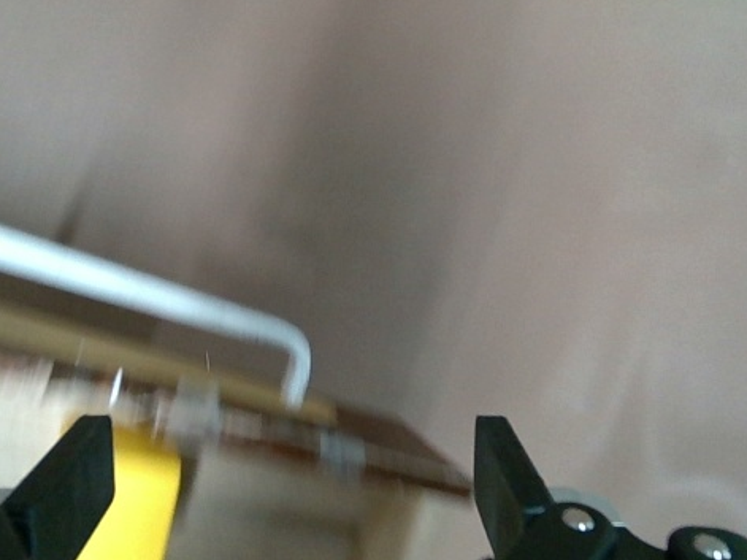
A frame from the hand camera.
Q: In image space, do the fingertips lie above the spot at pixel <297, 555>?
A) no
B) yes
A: B)
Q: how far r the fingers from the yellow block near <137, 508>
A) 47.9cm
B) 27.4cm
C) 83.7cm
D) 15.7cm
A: D)
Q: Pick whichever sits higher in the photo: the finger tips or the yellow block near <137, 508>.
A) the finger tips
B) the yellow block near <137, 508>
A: A)
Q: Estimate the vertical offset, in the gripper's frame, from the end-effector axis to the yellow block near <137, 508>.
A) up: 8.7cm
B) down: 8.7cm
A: B)
